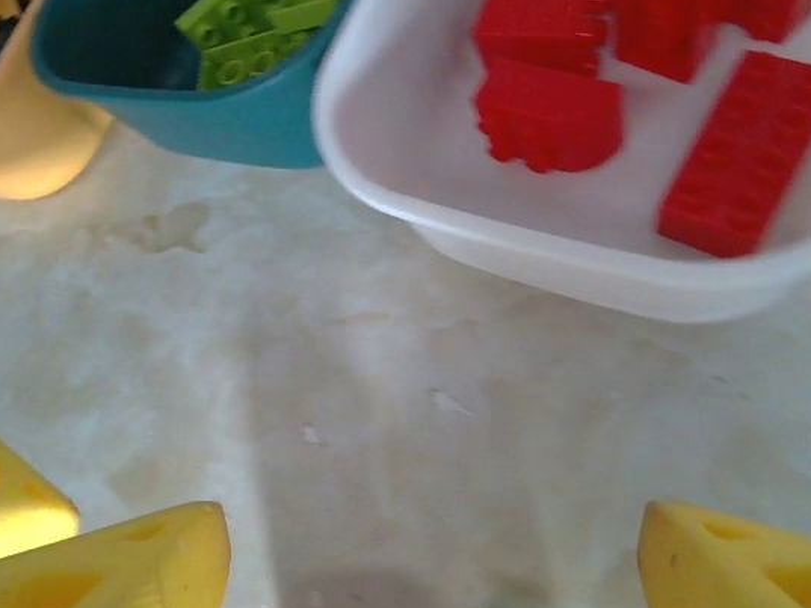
The side-to-side move that centers the gripper on the lime green brick at <230, 11> is 3.7 in to the left.
The fingertips would draw level with the lime green brick at <230, 11> after a forward move of 9.6 in.
